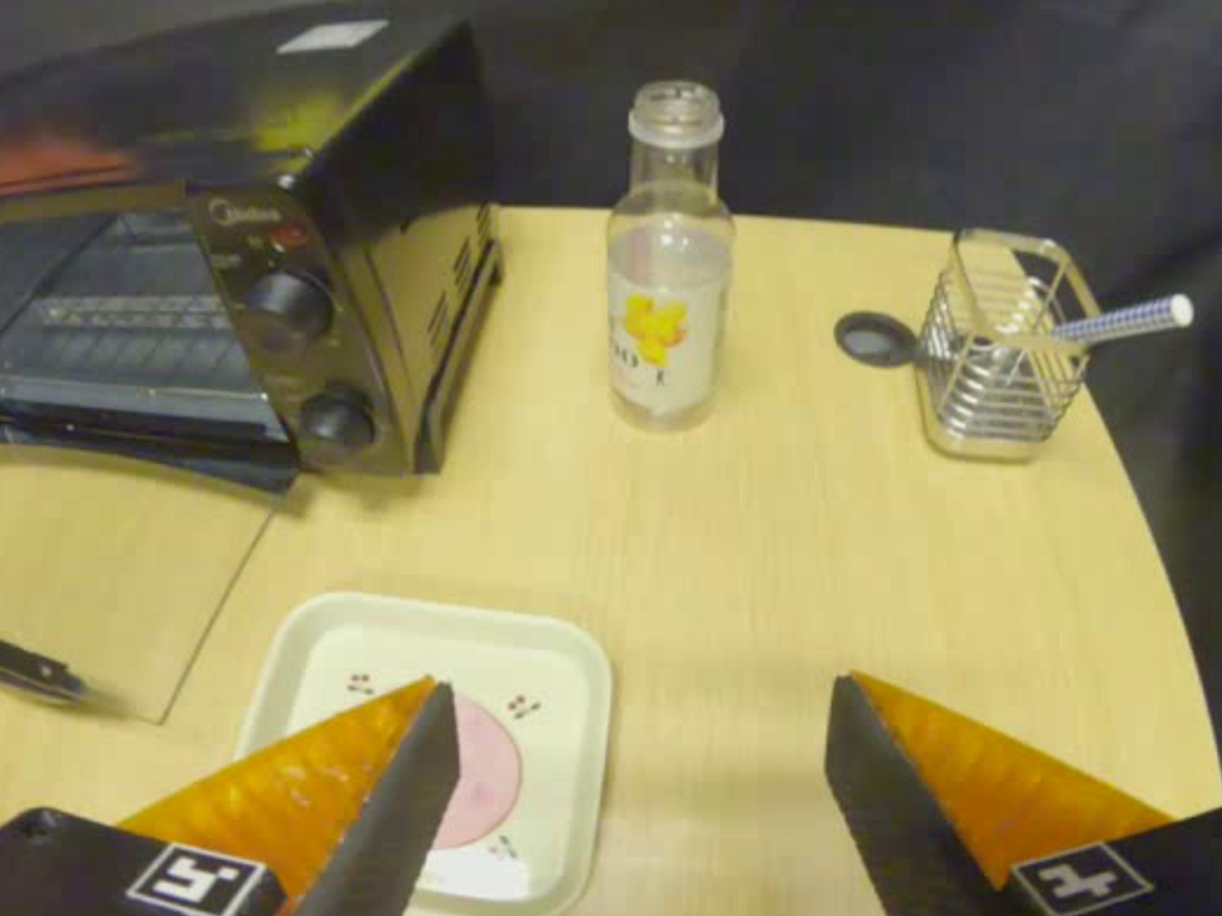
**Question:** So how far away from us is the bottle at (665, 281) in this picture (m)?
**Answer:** 0.34 meters

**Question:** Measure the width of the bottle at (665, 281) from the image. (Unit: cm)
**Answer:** 6 centimeters

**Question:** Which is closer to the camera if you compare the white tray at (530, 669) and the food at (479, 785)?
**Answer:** the food

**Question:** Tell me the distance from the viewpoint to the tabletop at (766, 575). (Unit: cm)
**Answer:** 34 centimeters

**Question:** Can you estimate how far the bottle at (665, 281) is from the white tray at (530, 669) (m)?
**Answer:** 0.20 meters

